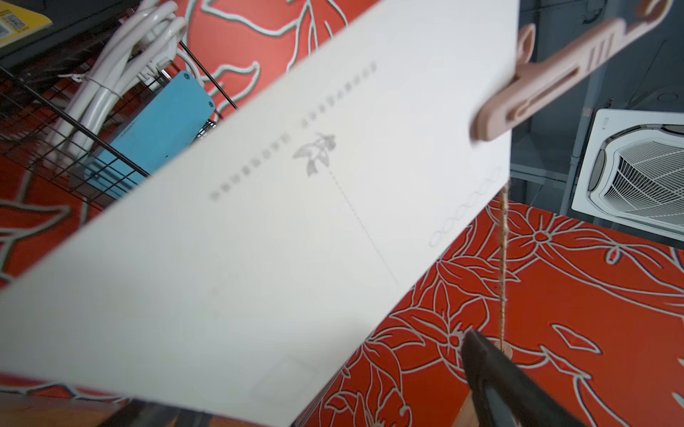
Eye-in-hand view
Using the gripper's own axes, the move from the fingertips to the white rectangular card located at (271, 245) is 19mm left, 52mm up and 11mm back.
